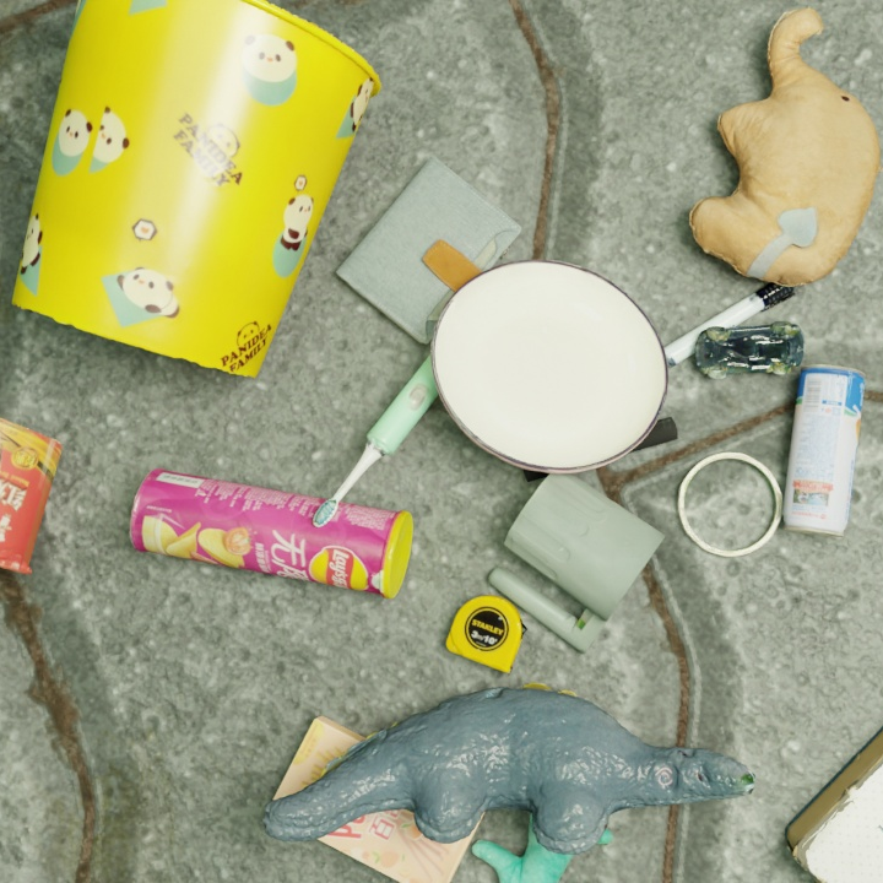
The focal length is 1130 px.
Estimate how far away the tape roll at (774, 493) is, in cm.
92.9
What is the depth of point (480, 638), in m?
0.901
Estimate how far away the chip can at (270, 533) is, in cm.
90.6
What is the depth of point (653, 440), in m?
0.922
